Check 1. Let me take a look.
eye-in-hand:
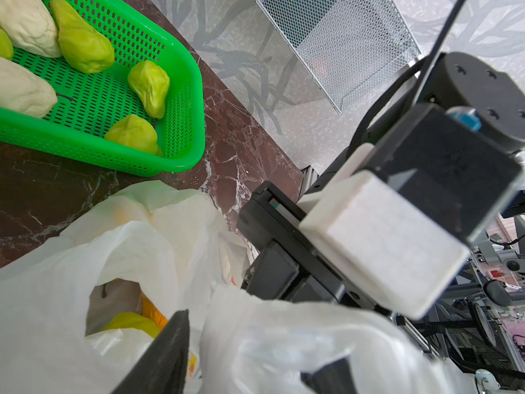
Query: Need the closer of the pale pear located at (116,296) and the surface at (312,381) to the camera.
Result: surface at (312,381)
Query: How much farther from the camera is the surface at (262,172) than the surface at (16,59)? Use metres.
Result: 0.319
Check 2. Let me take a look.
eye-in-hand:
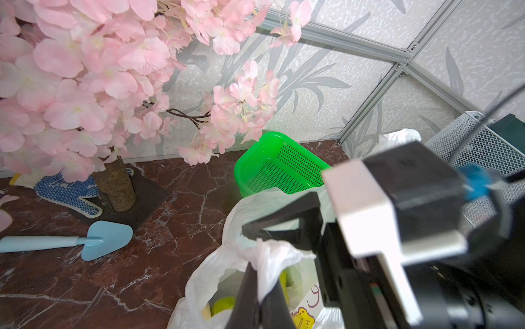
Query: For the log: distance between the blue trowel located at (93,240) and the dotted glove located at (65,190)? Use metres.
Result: 0.138
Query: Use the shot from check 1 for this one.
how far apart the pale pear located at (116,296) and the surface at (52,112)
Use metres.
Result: 0.255
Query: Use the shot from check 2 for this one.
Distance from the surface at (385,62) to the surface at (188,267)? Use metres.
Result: 0.872
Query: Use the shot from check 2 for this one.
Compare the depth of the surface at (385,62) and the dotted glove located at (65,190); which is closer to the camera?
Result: dotted glove located at (65,190)
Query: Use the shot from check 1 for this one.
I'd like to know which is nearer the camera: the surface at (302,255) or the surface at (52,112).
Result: surface at (302,255)
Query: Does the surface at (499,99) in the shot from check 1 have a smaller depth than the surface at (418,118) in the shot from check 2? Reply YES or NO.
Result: YES
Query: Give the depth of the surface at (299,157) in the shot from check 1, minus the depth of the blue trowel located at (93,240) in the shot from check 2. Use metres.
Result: 0.414
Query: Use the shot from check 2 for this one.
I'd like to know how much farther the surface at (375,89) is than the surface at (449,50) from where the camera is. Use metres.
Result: 0.180
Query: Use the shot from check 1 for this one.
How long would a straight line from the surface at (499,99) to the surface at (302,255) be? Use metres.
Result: 0.125
